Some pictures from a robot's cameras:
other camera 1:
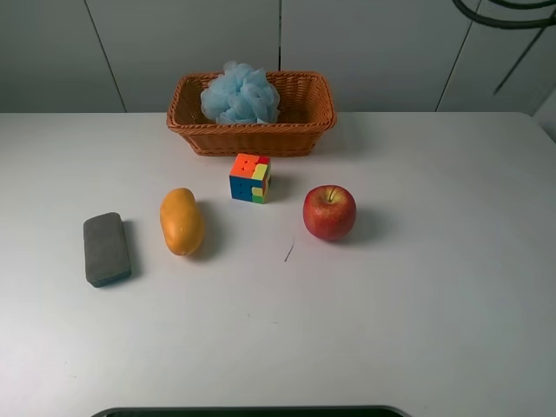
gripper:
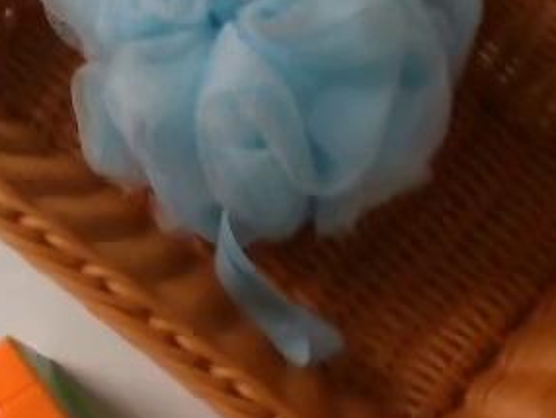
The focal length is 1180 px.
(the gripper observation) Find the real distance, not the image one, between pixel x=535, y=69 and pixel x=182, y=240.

About 0.149 m.

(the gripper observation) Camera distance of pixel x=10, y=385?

About 0.396 m.

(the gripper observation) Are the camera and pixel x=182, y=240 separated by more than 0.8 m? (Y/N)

N.

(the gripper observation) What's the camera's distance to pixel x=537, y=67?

About 0.444 m.

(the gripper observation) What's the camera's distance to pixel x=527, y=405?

About 0.401 m.

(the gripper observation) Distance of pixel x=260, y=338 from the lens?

About 0.414 m.

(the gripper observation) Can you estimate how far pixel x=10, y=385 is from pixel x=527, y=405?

About 0.172 m.

